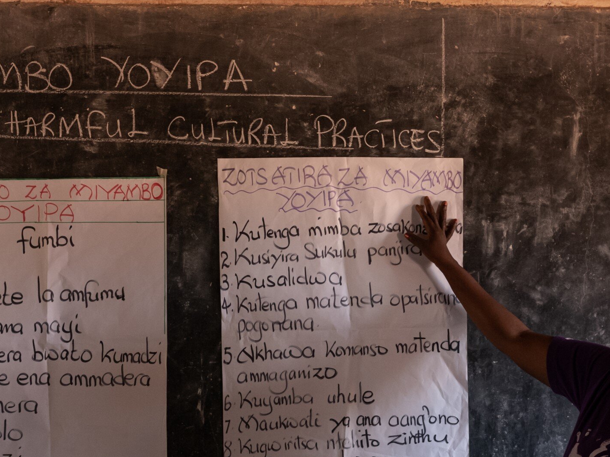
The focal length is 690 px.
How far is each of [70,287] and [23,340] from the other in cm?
26

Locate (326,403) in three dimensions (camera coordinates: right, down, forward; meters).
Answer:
(0.08, 0.66, 2.56)

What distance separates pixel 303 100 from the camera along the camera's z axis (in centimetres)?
258

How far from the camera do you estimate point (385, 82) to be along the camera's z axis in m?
2.60

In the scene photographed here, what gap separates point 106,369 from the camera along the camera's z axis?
250cm

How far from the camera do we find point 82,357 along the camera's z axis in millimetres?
2497

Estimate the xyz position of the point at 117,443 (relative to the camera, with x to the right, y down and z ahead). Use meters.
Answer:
(-0.70, 0.81, 2.50)

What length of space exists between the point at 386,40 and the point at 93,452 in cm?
188

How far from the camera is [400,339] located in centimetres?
258

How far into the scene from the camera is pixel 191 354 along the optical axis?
2.54 m

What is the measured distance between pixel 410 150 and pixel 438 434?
1.07 meters

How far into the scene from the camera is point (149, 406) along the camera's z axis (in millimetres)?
2514

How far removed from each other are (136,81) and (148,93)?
0.06 metres

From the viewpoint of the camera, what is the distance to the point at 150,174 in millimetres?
2540

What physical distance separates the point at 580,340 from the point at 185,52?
5.84 feet

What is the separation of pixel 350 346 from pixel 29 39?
166 cm

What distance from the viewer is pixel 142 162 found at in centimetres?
254

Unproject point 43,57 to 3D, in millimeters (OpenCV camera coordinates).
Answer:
(-975, -636, 2529)
